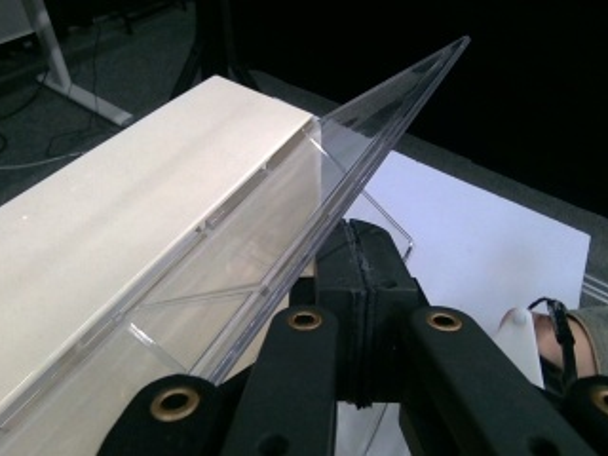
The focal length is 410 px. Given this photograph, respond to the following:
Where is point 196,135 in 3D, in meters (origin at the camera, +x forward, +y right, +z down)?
(0.193, -0.050, -0.043)

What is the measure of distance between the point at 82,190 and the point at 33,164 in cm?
161.8

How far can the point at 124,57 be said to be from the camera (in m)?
2.023

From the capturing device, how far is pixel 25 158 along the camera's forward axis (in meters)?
1.512

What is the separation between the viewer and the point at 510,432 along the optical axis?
0.160 feet

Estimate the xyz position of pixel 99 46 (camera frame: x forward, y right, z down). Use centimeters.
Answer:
(206.6, -101.9, -90.7)

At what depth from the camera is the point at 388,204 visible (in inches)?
21.46

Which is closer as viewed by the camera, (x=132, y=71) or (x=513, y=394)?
(x=513, y=394)

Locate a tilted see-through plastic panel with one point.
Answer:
(341, 166)

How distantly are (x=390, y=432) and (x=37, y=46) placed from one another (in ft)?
7.694

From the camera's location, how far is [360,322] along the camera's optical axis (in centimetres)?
8.4

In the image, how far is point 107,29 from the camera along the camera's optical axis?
2.183 m

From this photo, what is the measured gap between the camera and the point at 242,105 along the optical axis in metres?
0.212

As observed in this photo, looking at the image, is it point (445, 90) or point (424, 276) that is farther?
point (445, 90)

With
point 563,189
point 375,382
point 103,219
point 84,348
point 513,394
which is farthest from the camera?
point 563,189

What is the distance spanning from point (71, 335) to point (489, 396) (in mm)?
119

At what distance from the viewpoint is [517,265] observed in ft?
1.635

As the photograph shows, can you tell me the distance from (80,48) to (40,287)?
2.337m
